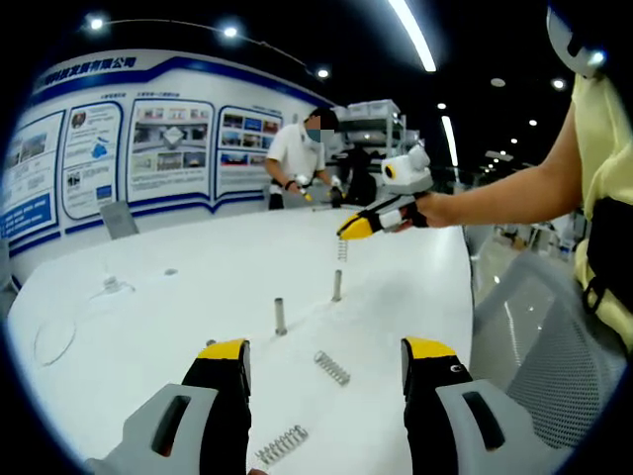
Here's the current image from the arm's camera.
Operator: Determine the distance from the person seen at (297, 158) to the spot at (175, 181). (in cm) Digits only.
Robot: 133.5
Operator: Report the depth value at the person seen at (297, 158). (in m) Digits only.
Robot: 1.402
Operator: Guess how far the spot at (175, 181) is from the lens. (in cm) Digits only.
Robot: 167.8
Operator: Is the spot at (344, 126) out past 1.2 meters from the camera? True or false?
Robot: true
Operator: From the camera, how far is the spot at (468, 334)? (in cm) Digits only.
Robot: 26.0
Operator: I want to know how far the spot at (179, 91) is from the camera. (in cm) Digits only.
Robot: 133.5
